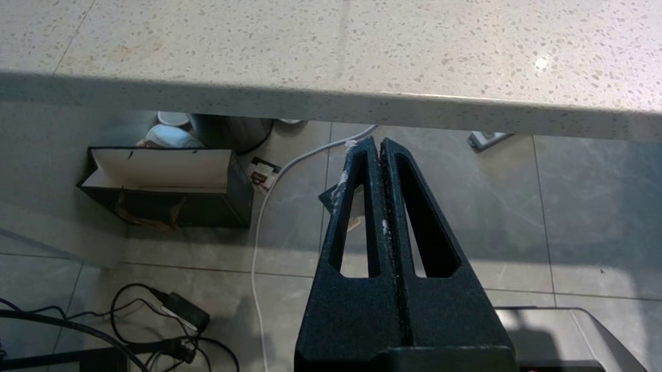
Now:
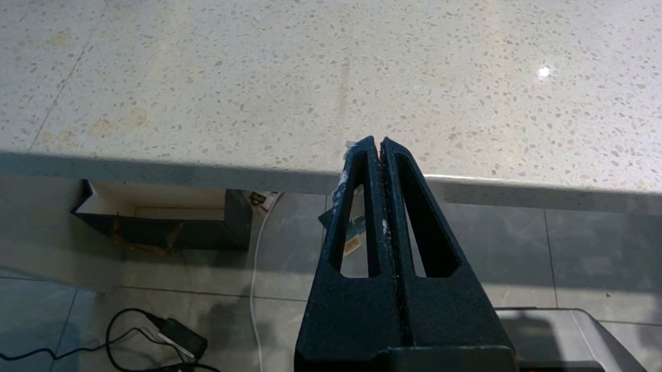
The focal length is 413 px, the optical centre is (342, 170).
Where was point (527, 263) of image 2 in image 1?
[523, 242]
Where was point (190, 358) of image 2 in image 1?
[193, 331]
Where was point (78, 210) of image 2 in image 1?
[84, 183]
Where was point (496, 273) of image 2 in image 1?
[492, 250]
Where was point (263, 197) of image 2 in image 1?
[264, 177]
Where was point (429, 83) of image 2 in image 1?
[424, 15]
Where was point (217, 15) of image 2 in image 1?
out of view
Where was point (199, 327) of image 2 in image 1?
[202, 302]
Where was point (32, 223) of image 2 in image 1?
[40, 191]
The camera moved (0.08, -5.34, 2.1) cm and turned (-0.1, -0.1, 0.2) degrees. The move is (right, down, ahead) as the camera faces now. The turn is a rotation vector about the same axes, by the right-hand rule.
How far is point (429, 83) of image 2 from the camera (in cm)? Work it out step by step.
Same point in image 1: (424, 15)
Lens distortion: small
Without the rotation = (424, 15) rotated by (0.1, 0.1, -0.2) degrees = (424, 14)
Disparity in y = 14 - 83 = -69 px
Pixels from centre = 14 - 170 = -156 px
Depth = (focal length * move down - pixels from centre * move ahead) / disparity = (413 * (-5.34) - (-156) * 2.1) / (-69) = (-2205.42 - (-327.6)) / (-69) = -1877.82 / (-69) = 27.2 cm
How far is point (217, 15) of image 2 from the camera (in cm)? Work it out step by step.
Same point in image 1: out of view, so can't triangulate
Depth ~ 29.5 cm
